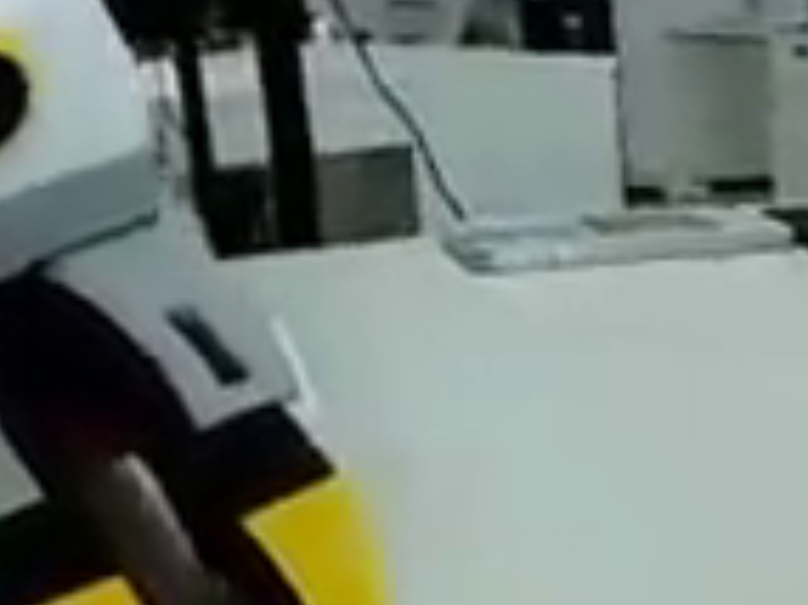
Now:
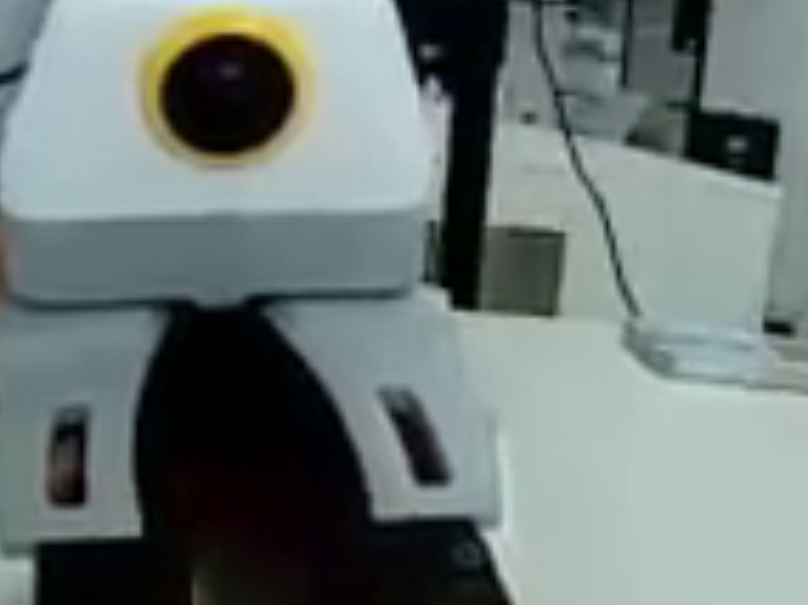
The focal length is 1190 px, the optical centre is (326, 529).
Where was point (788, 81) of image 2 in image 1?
out of view
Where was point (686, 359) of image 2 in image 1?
[500, 252]
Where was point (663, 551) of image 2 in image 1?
[490, 440]
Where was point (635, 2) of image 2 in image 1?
out of view
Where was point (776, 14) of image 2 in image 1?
out of view
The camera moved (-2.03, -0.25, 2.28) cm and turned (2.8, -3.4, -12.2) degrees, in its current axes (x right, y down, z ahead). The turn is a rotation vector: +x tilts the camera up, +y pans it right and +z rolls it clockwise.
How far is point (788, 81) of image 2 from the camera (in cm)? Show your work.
In image 1: out of view, so can't triangulate
Depth ≈ 418.7 cm
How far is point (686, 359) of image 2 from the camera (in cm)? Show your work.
In image 1: (500, 252)
Lens distortion: too large to triangulate
Depth ≈ 48.3 cm
